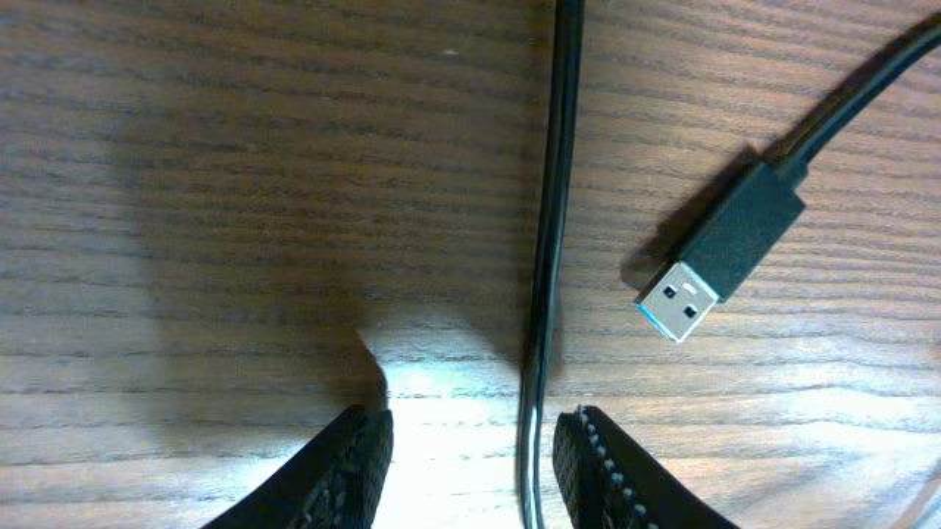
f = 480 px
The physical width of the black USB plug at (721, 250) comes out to 1.5 centimetres.
